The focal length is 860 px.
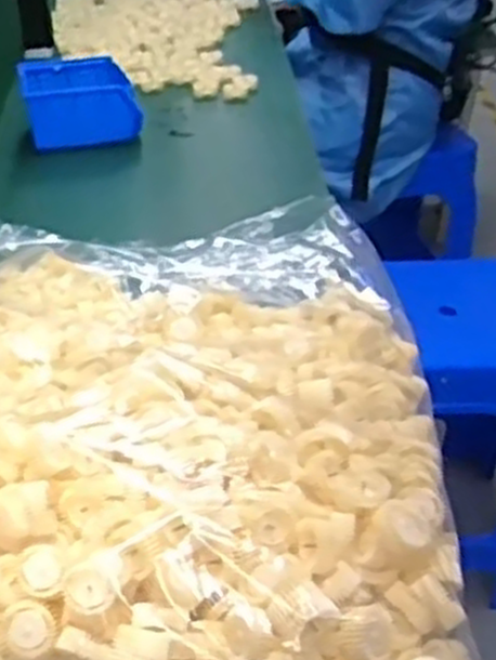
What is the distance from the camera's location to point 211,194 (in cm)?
102.8

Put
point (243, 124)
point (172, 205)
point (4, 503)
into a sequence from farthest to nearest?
point (243, 124), point (172, 205), point (4, 503)

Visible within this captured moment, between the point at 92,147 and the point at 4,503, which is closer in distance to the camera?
the point at 4,503

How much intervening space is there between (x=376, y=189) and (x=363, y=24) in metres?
0.347

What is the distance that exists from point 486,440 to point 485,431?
24 mm

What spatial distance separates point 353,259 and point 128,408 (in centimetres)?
33.2

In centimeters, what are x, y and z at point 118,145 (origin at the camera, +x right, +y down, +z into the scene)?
(-16.3, -22.3, 111.3)

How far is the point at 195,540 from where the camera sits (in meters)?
0.460

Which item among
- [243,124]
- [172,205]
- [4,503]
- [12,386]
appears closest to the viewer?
[4,503]

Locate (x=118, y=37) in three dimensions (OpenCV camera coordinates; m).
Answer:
(-0.200, -0.431, 1.381)

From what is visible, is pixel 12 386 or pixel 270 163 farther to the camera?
pixel 270 163

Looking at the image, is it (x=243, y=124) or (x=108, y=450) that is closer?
(x=108, y=450)

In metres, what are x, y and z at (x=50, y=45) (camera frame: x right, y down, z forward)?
(-0.312, -0.434, 1.417)

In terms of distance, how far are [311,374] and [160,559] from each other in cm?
23.0

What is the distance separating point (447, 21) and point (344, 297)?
1036 mm

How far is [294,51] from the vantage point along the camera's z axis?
1.735m

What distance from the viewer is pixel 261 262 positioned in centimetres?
79.2

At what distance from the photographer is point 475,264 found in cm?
141.1

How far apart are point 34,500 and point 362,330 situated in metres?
0.314

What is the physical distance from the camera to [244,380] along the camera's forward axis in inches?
23.24

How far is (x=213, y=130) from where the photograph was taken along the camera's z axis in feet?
3.762

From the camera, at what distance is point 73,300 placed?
71.6cm

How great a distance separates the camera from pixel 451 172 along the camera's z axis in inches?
76.48
